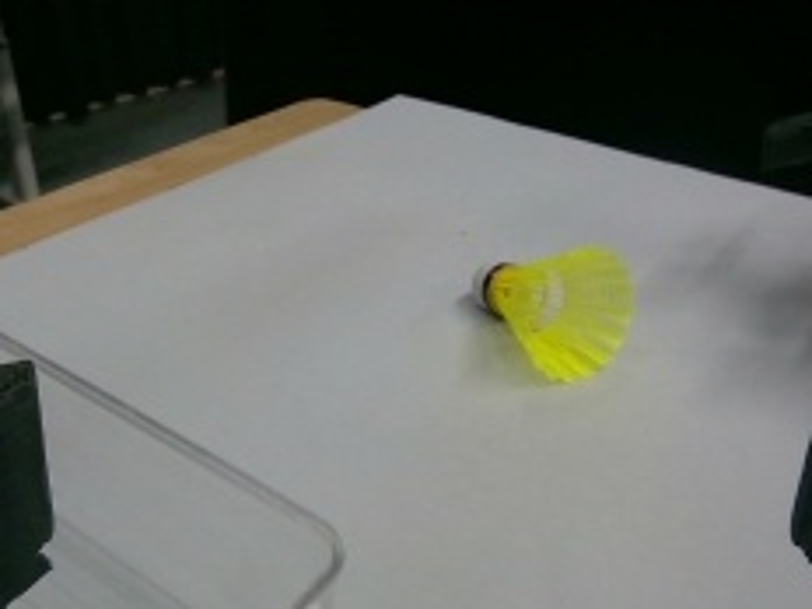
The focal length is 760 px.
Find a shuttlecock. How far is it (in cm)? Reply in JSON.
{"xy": [558, 299], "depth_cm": 37.6}
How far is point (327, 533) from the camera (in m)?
0.180
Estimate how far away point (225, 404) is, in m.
0.342
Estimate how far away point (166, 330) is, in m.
0.386
